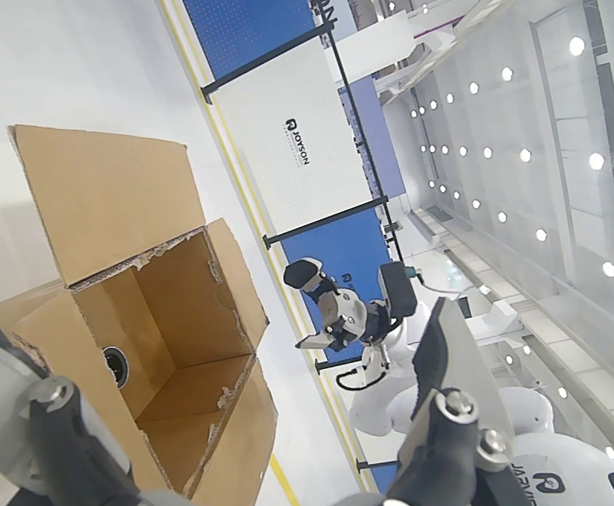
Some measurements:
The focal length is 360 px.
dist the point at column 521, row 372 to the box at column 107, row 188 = 7.69 meters.
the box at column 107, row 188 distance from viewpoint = 0.31 meters.
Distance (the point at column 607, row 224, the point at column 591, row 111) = 1.60 meters.
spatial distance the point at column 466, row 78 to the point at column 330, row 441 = 7.11 meters.
